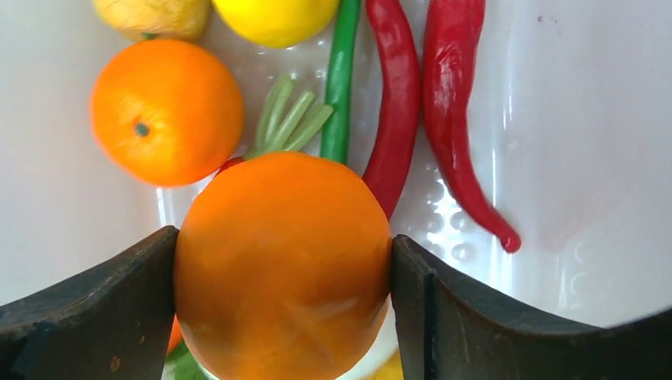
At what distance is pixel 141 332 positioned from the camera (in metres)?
0.105

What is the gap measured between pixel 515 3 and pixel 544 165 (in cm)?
8.1

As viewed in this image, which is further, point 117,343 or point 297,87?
point 297,87

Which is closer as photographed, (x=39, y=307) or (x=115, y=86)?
(x=39, y=307)

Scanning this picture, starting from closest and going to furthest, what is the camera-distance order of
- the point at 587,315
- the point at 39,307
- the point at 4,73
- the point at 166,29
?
the point at 39,307 < the point at 4,73 < the point at 166,29 < the point at 587,315

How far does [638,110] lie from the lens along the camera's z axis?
21.5 cm

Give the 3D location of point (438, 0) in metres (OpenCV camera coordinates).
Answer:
(0.048, -0.089, 0.203)

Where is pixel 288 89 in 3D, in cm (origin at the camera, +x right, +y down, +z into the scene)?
(-2.6, -5.5, 23.0)

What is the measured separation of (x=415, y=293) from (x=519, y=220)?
141 millimetres

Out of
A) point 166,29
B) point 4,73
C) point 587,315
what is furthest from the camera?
point 587,315

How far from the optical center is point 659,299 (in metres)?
0.232

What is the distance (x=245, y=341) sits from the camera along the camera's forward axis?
4.47 inches

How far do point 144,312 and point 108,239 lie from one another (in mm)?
145

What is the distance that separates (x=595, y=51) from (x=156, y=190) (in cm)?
24.9

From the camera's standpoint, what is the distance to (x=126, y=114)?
188 mm

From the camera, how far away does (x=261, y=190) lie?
4.75 inches

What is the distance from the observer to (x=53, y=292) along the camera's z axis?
8.5 cm

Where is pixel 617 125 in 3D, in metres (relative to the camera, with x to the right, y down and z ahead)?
(0.137, -0.031, 0.217)

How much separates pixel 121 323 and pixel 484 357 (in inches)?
3.04

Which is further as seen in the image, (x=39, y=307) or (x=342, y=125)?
(x=342, y=125)

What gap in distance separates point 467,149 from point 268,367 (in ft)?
0.490

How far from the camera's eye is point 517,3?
0.211 metres

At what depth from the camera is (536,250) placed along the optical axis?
0.754 feet
